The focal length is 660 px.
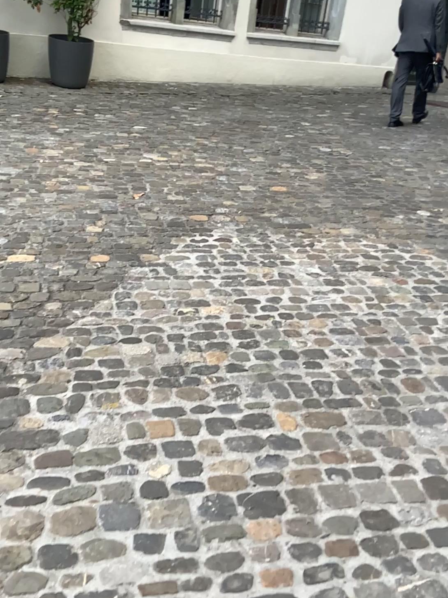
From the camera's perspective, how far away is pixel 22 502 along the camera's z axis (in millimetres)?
1744

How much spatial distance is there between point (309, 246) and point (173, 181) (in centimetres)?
135

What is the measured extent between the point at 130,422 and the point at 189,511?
0.42 metres

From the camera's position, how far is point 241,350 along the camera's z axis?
8.41ft

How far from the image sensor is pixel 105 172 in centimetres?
467

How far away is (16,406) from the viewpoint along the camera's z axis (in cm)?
212

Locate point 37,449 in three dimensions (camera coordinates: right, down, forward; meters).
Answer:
(-0.55, 0.44, 1.94)

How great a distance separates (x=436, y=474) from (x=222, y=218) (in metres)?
2.31

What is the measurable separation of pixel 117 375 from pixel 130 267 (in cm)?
96

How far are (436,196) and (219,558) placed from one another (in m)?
3.91

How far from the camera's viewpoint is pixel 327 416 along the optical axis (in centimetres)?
224

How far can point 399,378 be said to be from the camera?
2505 mm

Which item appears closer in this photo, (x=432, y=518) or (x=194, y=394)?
(x=432, y=518)

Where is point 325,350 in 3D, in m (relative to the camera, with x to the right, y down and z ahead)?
(0.40, 0.21, 2.64)

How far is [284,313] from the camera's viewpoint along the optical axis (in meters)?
2.89

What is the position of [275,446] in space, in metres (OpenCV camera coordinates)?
(0.16, 0.46, 2.05)

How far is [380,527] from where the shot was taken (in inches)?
70.9

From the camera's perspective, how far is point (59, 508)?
1.73 metres

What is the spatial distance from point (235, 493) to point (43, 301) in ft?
4.40
